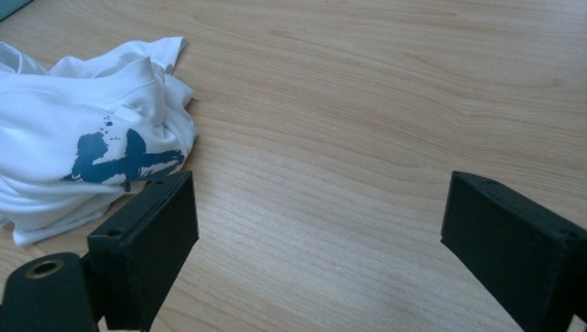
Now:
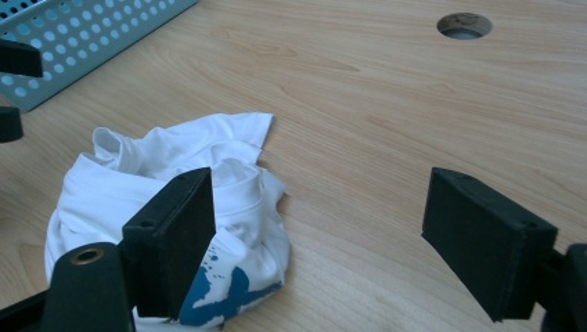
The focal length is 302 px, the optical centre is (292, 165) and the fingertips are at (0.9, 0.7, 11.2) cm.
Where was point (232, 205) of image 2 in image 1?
[125, 85]
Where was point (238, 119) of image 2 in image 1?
[150, 42]
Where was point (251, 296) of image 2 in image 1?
[151, 160]
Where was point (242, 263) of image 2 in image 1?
[136, 126]
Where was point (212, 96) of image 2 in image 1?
[126, 31]
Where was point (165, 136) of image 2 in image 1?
[78, 65]
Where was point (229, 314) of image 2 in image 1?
[131, 174]
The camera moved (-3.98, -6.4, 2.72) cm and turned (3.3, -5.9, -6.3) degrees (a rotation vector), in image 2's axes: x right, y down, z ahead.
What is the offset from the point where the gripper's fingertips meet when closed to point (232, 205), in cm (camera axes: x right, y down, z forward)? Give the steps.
In image 1: (125, 85)
Lens distortion: small
Without the rotation = (125, 85) rotated by (-3.3, 5.9, 6.3) degrees = (174, 92)
Parallax in y = 92 - 205 = -113 px
Pixels from centre = 92 - 165 = -73 px
Depth = (focal length * move down - pixels from centre * move ahead) / parallax = (302 * (-6.4) - (-73) * 2.72) / (-113) = (-1932.8 - (-198.56)) / (-113) = -1734.24 / (-113) = 15.3 cm
Right of the camera = (x - centre x) * depth / focal length = (232 - 292) * 15.3 / 302 = -3.0 cm
Down from the camera = (y - centre y) * depth / focal length = (205 - 165) * 15.3 / 302 = 2.0 cm
Offset = (right, down, depth) - fingertips = (-3.0, 2.0, 15.3) - (0.9, 0.7, 11.2) = (-3.9, 1.3, 4.1) cm
Between the fingers? no
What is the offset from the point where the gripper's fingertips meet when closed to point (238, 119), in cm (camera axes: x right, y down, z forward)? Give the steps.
In image 1: (150, 42)
Lens distortion: small
Without the rotation = (150, 42) rotated by (-3.3, 5.9, 6.3) degrees = (201, 54)
Parallax in y = 54 - 119 = -65 px
Pixels from centre = 54 - 165 = -111 px
Depth = (focal length * move down - pixels from centre * move ahead) / parallax = (302 * (-6.4) - (-111) * 2.72) / (-65) = (-1932.8 - (-301.92)) / (-65) = -1630.88 / (-65) = 25.1 cm
Right of the camera = (x - centre x) * depth / focal length = (238 - 292) * 25.1 / 302 = -4.5 cm
Down from the camera = (y - centre y) * depth / focal length = (119 - 165) * 25.1 / 302 = -3.8 cm
Offset = (right, down, depth) - fingertips = (-4.5, -3.8, 25.1) - (0.9, 0.7, 11.2) = (-5.4, -4.5, 13.9) cm
Between the fingers? no
